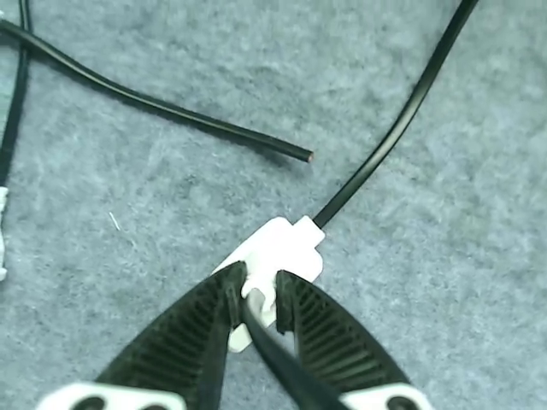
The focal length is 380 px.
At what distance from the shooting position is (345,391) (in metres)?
0.078

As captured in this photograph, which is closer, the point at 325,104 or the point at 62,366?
the point at 325,104

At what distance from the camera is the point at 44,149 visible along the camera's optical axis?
13.8cm

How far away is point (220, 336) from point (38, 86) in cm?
10.8

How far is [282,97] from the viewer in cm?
13.1

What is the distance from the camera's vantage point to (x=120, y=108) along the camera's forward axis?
0.134 metres

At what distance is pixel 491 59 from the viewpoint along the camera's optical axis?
126 millimetres

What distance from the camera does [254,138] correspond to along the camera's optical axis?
0.438 ft

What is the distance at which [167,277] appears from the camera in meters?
0.146

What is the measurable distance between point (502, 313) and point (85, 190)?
0.160m

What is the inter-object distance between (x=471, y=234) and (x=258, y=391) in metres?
0.101

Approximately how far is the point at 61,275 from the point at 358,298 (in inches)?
4.46

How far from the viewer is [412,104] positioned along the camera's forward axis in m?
0.130

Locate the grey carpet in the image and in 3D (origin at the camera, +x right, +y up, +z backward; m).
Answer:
[428, 298], at (0.054, -0.034, -0.143)

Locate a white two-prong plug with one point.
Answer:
[285,248]

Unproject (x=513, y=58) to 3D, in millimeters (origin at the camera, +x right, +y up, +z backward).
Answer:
(75, 48, -126)

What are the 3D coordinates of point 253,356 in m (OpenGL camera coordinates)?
(-0.012, -0.059, -0.152)

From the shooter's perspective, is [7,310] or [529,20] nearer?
[529,20]

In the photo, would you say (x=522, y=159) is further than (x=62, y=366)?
No
